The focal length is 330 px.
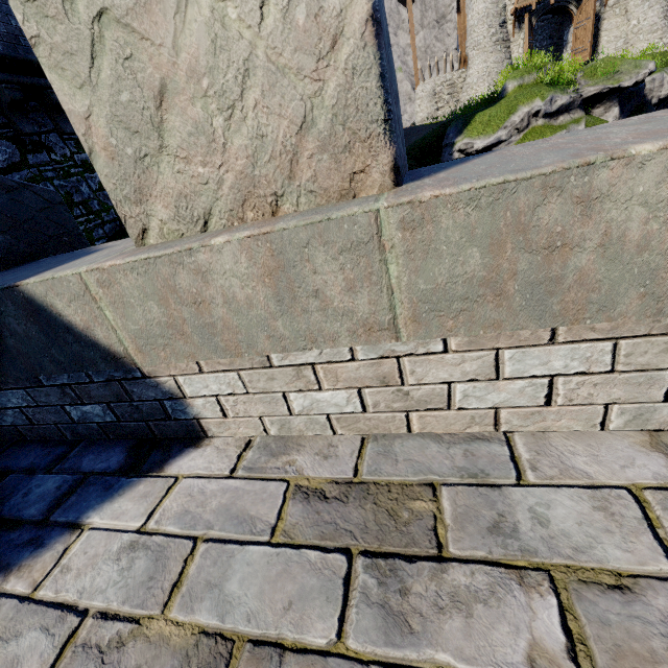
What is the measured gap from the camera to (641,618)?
884 millimetres

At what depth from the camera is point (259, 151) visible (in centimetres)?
134

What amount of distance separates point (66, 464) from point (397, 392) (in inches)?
80.1

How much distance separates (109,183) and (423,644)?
211cm

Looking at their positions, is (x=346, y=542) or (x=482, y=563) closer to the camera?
(x=482, y=563)

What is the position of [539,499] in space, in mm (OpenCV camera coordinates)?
(728, 587, 1186)

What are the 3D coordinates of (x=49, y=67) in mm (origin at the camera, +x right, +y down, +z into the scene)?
(-1141, -1070, 1340)

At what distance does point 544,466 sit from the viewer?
1298 millimetres

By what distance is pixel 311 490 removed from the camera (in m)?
1.48

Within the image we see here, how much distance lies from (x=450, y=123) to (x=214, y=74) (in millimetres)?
20688

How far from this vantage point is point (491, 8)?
22594 millimetres

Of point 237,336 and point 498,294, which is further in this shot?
point 237,336

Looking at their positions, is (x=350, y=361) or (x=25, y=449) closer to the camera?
(x=350, y=361)

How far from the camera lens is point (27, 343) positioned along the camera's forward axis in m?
1.81

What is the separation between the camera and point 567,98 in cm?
1484

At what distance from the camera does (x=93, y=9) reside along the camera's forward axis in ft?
3.98

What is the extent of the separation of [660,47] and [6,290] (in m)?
34.4

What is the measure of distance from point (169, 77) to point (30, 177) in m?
8.76

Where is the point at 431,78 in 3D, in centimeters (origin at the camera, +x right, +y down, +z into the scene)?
(812, -2123, 2778)

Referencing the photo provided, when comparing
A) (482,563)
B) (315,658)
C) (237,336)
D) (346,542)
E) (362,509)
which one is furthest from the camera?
(237,336)

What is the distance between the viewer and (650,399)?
1258mm

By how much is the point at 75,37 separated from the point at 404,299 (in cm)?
159

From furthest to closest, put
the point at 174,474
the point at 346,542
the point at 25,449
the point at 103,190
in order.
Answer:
1. the point at 103,190
2. the point at 25,449
3. the point at 174,474
4. the point at 346,542
